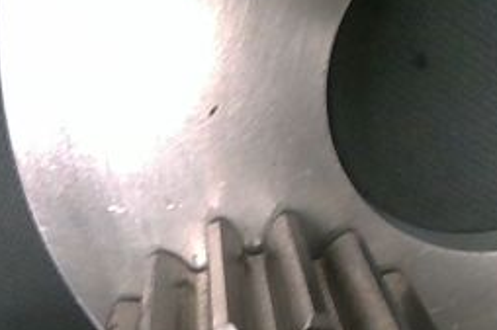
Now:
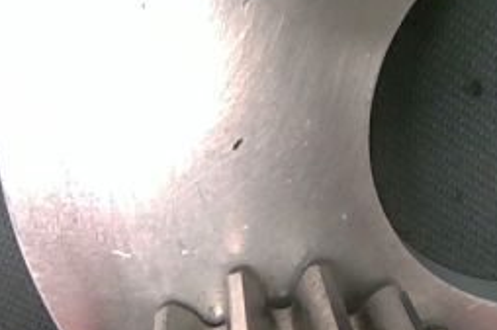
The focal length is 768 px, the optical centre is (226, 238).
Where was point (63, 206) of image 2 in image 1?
[65, 167]
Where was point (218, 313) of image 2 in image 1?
[200, 261]
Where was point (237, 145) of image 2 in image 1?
[213, 111]
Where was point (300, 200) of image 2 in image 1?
[269, 158]
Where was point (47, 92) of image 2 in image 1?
[50, 69]
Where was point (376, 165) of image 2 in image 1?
[336, 129]
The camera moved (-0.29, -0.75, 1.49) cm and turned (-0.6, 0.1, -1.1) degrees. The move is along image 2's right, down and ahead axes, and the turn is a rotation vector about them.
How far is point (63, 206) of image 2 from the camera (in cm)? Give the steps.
Match in image 1: (65, 167)
Lens distortion: small
Corrected for the turn = (65, 167) rotated by (0.6, -0.1, 1.1) degrees = (65, 156)
Disparity in y = 156 − 206 = -50 px
Pixels from centre = 156 − 238 = -82 px
Depth = (focal length × move down − pixels from centre × move ahead) / disparity = (768 × (-0.75) − (-82) × 1.49) / (-50) = (-576 − (-122.18)) / (-50) = -453.82 / (-50) = 9.1 cm
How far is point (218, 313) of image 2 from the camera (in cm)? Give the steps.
Match in image 1: (200, 261)
Lens distortion: small
Corrected for the turn = (200, 261) rotated by (0.6, -0.1, 1.1) degrees = (198, 252)
Disparity in y = 252 − 313 = -61 px
Pixels from centre = 252 − 238 = 14 px
Depth = (focal length × move down − pixels from centre × move ahead) / disparity = (768 × (-0.75) − 14 × 1.49) / (-61) = (-576 − 20.86) / (-61) = -596.86 / (-61) = 9.8 cm
